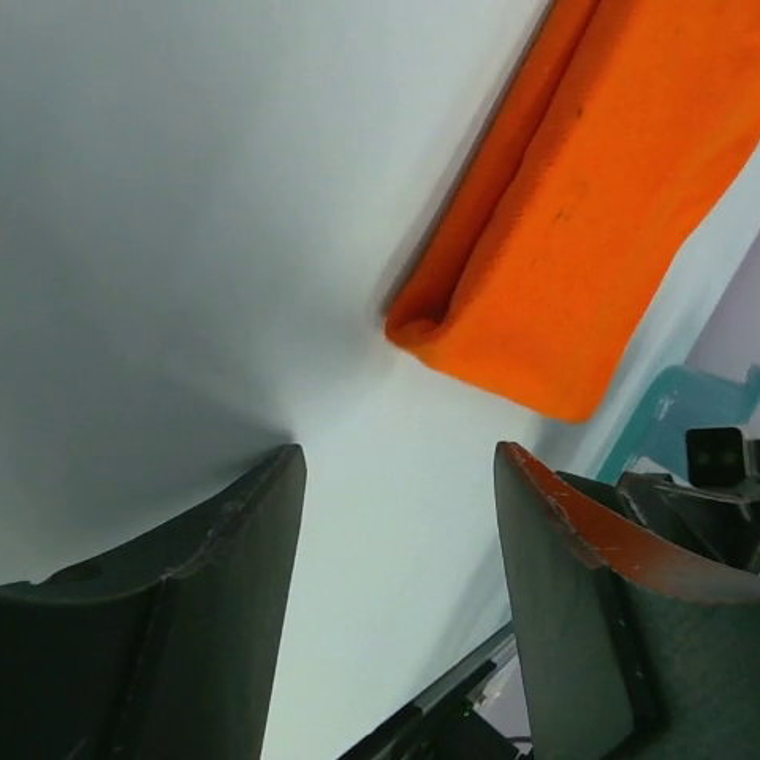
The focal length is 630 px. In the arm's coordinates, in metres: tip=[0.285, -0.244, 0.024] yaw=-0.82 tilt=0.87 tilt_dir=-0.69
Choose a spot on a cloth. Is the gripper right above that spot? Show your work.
Cloth: at (640, 103)
Where the gripper would land: (339, 412)
Error right in the picture ≈ 0.128 m
Error up in the picture ≈ 0.039 m
Picture right, in the arm's axes = (cos(yaw), sin(yaw)) = (cos(-0.82), sin(-0.82)) = (0.682, -0.731)
Picture up, in the arm's axes = (-sin(yaw), cos(yaw)) = (0.731, 0.682)
Move = error right · picture right + error up · picture up = 0.128 · (0.682, -0.731) + 0.039 · (0.731, 0.682) = (0.116, -0.067) m
New position = tip + move = (0.285, -0.244) + (0.116, -0.067) = (0.401, -0.311) m
Distance to move = √(0.116² + (-0.067)²) = 0.134 m
Lined up (within 0.02 m)? 0.134 ≥ 0.02, so no
